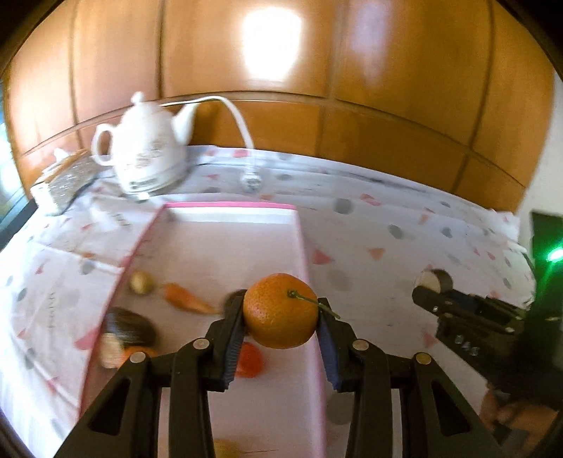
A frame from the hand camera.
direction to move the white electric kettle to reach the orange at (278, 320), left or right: right
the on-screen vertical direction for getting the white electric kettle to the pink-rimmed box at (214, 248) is down
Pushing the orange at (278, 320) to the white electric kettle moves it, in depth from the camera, farther
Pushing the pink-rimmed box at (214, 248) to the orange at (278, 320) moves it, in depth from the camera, closer
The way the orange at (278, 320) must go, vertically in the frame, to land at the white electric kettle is up.
